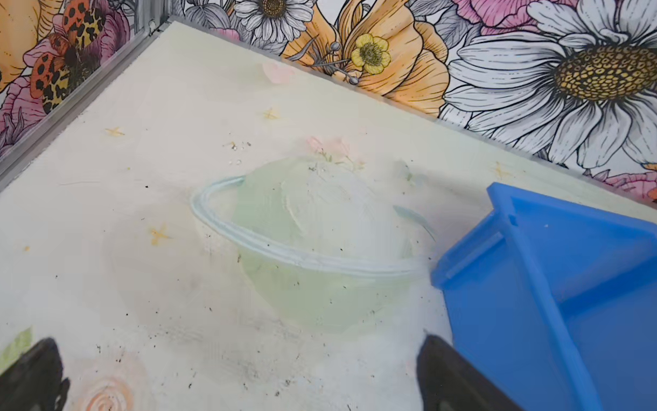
> Pixel (x=513, y=160) closer than 24 centimetres to the lens? Answer yes or no.
No
> Pixel (x=5, y=284) closer than 10 centimetres to the lens? Answer yes or no.
No
> Pixel (x=170, y=302) closer than 20 centimetres to the lens? Answer yes or no.
No
> Pixel (x=515, y=192) closer than 20 centimetres to the lens? Answer yes or no.
No
> Pixel (x=167, y=279) closer than 46 centimetres to the lens? Answer yes or no.
Yes
> Pixel (x=180, y=208) closer than 20 centimetres to the lens? Answer yes or no.
No
